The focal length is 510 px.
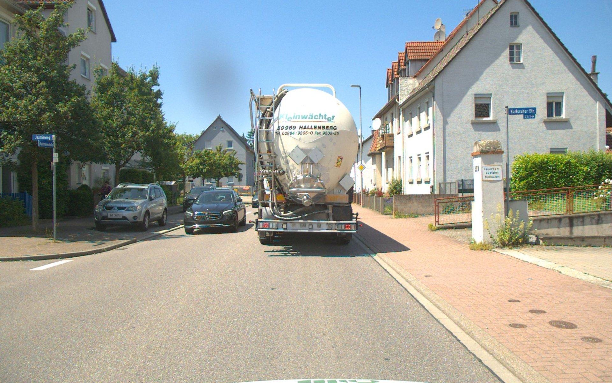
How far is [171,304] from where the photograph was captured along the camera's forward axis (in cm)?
669

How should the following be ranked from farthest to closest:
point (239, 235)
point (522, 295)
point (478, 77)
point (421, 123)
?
point (421, 123)
point (478, 77)
point (239, 235)
point (522, 295)

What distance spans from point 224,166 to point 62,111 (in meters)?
35.4

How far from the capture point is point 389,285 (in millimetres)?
8262

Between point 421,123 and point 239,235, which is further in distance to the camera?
point 421,123

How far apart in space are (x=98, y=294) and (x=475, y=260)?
23.3ft

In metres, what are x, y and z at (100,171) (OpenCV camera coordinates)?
(-11.59, -0.87, 28.34)

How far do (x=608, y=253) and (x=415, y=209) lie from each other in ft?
42.8

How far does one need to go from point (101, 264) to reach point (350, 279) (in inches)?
208

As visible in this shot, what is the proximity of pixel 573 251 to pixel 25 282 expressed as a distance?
10.9 metres

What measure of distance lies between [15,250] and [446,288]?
33.2 ft

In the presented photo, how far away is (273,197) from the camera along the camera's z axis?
11.5m

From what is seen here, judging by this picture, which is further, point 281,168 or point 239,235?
point 239,235

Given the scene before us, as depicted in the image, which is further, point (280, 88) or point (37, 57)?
point (37, 57)

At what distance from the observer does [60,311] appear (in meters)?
6.48

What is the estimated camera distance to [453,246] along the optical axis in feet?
41.9

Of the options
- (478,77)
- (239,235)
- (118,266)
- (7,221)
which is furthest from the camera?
(478,77)

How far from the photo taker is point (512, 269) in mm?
9270

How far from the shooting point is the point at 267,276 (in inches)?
355

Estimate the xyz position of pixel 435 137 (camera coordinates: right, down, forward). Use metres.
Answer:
(6.76, -2.61, 27.86)

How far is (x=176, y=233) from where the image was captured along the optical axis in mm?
18840

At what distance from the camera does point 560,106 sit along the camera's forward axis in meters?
28.1

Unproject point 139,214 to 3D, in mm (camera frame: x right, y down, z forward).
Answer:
(-6104, 905, 18348)
